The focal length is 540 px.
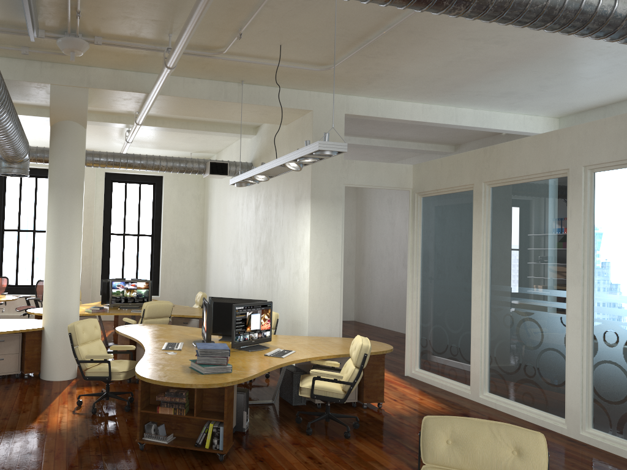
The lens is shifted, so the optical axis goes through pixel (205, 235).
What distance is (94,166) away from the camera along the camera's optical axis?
1046 cm

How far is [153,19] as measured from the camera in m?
6.00

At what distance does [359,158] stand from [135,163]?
6.44 m

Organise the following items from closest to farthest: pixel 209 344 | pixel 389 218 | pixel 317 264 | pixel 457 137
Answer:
pixel 209 344, pixel 317 264, pixel 457 137, pixel 389 218

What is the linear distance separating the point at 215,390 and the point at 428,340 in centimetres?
466

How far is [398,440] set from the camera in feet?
18.4

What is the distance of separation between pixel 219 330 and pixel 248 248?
13.8ft

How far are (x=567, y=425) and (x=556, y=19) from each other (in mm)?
4636

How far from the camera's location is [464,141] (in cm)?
1166

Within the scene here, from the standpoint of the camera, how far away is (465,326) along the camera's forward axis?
763 cm

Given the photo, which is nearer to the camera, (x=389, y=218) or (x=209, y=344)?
(x=209, y=344)

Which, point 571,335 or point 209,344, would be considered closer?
point 209,344

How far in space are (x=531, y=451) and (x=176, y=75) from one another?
255 inches

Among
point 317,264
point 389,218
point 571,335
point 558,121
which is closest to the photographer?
point 571,335

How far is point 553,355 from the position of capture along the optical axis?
623 cm

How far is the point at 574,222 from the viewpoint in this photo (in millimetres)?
5956

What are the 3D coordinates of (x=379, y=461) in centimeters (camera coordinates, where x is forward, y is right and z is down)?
(503, 162, 210)

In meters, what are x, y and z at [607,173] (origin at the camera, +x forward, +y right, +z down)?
(5.69, 4.21, -0.64)

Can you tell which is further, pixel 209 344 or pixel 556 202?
pixel 556 202

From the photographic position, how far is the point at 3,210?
14127mm

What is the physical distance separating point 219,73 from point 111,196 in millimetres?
7678

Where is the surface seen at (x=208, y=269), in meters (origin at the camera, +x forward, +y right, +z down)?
(14.38, 0.09, 0.92)

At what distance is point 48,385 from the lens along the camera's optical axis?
7.43 metres
